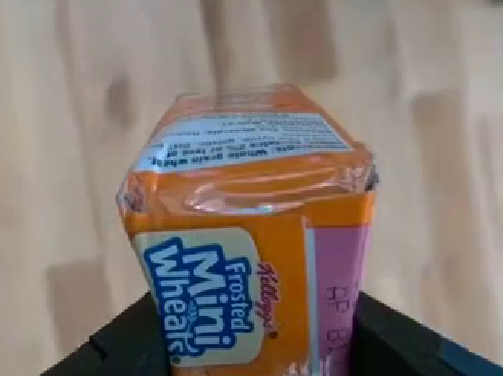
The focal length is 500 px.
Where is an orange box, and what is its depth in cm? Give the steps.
Location: (246, 193)
Opposite edges: (150, 285), (358, 285)
Span in the image = 358 - 150 = 208 px
Real span: about 3.3 cm
Distance = focal length * real span / span in the image = 500 * 3.3 / 208 = 7.9 cm
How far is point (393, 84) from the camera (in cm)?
34.3
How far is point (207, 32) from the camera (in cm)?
34.0
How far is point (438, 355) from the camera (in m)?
0.069
